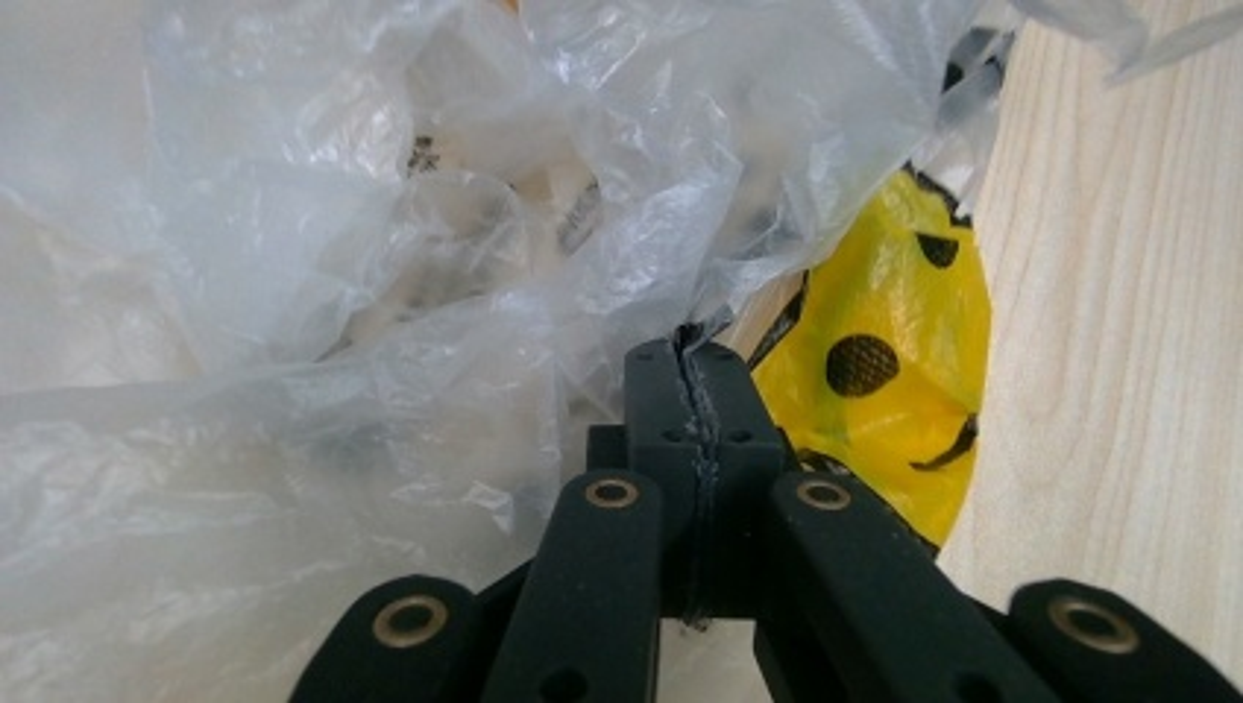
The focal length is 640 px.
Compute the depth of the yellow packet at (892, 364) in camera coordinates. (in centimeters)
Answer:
About 9.4 cm from the camera.
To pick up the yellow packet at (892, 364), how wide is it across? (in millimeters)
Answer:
I'd say 31 mm.
